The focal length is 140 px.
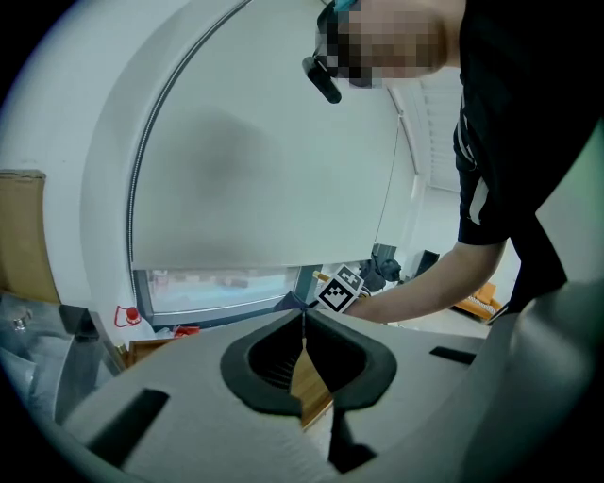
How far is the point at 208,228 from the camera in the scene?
0.411m

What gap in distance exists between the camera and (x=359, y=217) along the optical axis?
1.029 meters

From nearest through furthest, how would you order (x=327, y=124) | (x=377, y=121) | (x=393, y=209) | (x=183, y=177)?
1. (x=183, y=177)
2. (x=327, y=124)
3. (x=377, y=121)
4. (x=393, y=209)

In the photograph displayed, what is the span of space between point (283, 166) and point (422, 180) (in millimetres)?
3645

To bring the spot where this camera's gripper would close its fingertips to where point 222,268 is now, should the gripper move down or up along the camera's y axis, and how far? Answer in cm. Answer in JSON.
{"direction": "down", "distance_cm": 5.4}

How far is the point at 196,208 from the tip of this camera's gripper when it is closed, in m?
0.445

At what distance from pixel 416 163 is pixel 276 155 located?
318.5 cm

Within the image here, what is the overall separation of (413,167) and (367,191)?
212.3 cm

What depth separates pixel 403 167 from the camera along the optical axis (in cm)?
158.0

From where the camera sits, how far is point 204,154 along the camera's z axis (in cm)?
34.1

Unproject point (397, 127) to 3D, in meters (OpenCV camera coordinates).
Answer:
(1.152, -1.337, 1.256)

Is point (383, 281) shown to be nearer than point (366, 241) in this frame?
No

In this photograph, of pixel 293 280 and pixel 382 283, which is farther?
pixel 382 283

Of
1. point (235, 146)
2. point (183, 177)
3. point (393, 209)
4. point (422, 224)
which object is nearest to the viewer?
point (183, 177)

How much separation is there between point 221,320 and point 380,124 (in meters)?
1.842

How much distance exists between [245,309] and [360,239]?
38.81 inches

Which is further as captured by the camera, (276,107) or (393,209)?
(393,209)

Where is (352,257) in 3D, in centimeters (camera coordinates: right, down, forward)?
(41.8, 15.0, 113.1)

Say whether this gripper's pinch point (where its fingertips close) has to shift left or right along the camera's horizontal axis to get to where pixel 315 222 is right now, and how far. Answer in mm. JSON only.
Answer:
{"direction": "right", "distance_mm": 64}

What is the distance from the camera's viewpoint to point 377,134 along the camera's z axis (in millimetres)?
946

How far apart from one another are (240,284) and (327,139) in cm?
96.9

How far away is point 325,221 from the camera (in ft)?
2.554

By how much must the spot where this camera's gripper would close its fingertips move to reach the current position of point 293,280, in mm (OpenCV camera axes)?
(-67, 263, 941)

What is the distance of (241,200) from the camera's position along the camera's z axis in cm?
46.0

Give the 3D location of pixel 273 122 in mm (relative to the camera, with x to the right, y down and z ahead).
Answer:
(-107, -439, 441)

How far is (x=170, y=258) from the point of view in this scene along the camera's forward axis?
0.350 meters

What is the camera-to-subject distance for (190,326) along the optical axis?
0.502m
